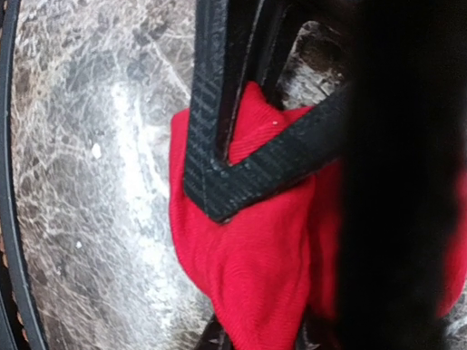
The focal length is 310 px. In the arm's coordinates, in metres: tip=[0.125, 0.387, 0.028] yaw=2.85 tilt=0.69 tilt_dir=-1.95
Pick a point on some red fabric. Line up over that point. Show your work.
Red fabric: at (264, 264)
Going straight down, the gripper lands at: (264, 320)
Offset right in the image ≈ -0.001 m
Offset up in the image ≈ 0.016 m
Image right, in the arm's axes = (cos(yaw), sin(yaw)) = (cos(2.85), sin(2.85)) = (-0.958, 0.287)
Image up, in the arm's axes = (-sin(yaw), cos(yaw)) = (-0.287, -0.958)
Move = offset right × image right + offset up × image up = -0.001 × (-0.958, 0.287) + 0.016 × (-0.287, -0.958) = (-0.004, -0.016) m
Goal = tip + move = (0.125, 0.387) + (-0.004, -0.016) = (0.121, 0.371) m
Length of the move = √((-0.004)² + (-0.016)²) = 0.016 m
Lined up already (within 0.02 m)? 0.016 < 0.02, so yes
